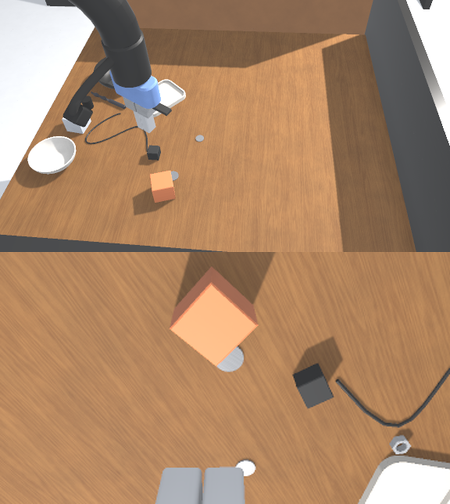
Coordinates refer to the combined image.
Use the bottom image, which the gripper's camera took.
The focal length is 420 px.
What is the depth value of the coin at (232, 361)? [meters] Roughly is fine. Estimated at 0.36 m.
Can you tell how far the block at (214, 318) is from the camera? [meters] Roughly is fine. Estimated at 0.29 m.
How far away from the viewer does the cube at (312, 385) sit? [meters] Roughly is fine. Looks like 0.34 m.
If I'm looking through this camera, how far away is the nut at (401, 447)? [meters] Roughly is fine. Around 0.40 m.
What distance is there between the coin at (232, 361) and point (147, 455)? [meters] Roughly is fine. Looks like 0.13 m.
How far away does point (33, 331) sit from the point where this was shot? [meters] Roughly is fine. The camera is 0.34 m from point (33, 331).
